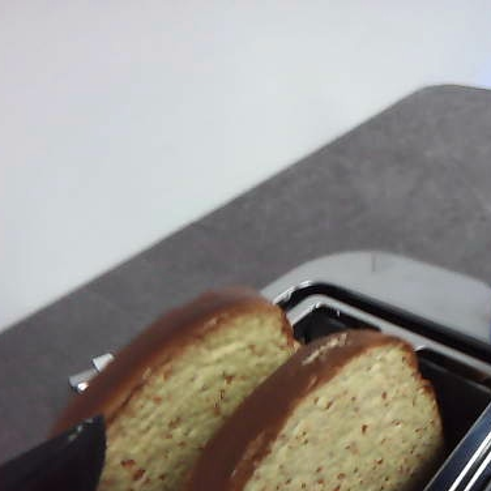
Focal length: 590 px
what in-plane offset gets the end effector aligned with the bread @ (295, 490) in the wrist cam view

0.003 m to the left, 0.035 m down.

the depth at the bread @ (295, 490)?

Around 0.170 m.

